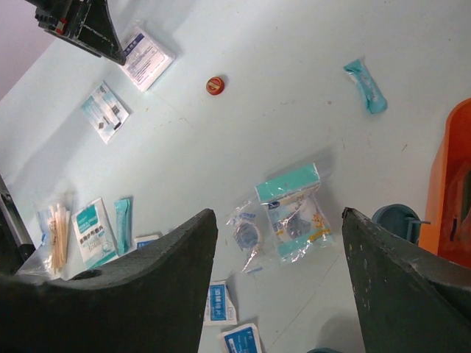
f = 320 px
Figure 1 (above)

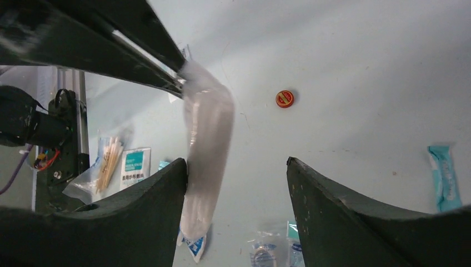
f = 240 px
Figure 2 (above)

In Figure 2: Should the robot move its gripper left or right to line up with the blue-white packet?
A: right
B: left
A

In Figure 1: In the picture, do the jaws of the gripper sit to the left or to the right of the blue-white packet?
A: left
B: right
A

